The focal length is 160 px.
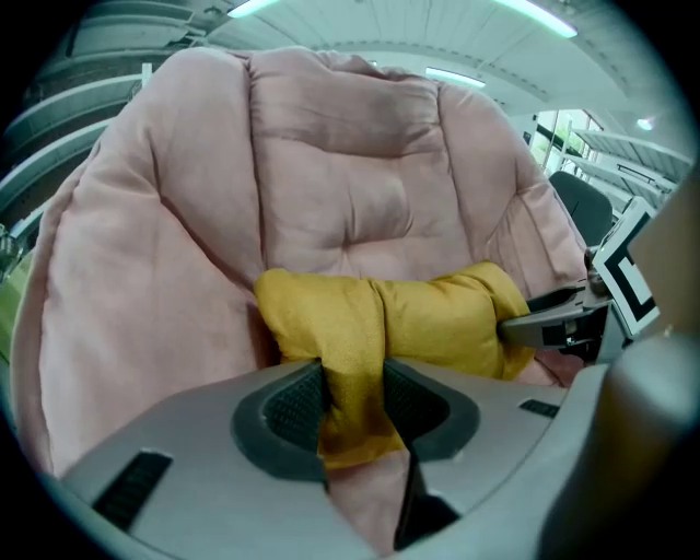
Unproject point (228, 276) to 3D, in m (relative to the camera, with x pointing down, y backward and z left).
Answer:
(-0.001, -0.145, 0.125)

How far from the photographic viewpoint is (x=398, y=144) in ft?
0.755

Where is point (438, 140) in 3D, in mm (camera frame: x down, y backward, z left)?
(-259, -240, -161)

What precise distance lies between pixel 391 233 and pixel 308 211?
0.137m

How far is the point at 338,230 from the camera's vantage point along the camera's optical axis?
0.733 ft

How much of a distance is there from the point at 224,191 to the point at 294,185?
8.5 centimetres

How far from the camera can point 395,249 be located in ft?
0.879

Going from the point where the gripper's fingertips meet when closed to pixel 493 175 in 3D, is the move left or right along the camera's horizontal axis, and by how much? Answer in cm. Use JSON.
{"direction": "right", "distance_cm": 24.3}

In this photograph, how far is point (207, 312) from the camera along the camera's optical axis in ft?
0.297

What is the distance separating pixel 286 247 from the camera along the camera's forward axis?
192 mm

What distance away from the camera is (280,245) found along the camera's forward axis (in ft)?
0.624

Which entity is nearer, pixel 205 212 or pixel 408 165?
pixel 205 212

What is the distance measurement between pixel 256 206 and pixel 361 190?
0.144m

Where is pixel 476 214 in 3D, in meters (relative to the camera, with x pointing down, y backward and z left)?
(-0.116, -0.254, -0.228)

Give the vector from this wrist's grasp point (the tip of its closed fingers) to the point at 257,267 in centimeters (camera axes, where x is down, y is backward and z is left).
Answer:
(-6.5, -6.3, 11.5)

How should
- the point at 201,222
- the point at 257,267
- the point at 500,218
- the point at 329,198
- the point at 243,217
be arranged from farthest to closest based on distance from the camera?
the point at 500,218
the point at 329,198
the point at 257,267
the point at 243,217
the point at 201,222

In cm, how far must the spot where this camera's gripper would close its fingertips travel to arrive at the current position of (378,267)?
16.2

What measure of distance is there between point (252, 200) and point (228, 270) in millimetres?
82

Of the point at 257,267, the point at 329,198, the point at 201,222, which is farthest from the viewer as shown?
the point at 329,198

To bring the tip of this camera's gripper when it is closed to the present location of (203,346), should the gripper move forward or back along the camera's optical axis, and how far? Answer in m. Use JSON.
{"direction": "back", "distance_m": 0.032}

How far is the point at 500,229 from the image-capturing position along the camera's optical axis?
0.782 ft

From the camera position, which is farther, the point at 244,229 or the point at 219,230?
the point at 244,229

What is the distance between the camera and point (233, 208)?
13.8cm

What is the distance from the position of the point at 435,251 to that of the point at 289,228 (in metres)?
0.234

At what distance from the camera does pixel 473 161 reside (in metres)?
0.228

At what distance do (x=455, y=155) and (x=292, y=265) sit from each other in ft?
1.164
